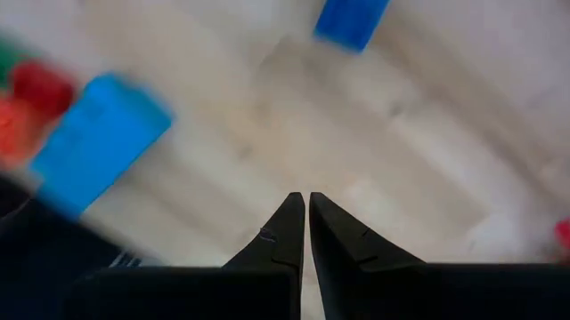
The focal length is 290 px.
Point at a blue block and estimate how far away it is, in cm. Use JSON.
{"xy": [118, 120], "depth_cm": 20.2}
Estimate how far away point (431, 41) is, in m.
0.178
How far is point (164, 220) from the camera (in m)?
0.282
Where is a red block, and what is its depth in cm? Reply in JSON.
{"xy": [42, 85], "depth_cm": 21.6}
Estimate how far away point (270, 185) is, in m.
0.245
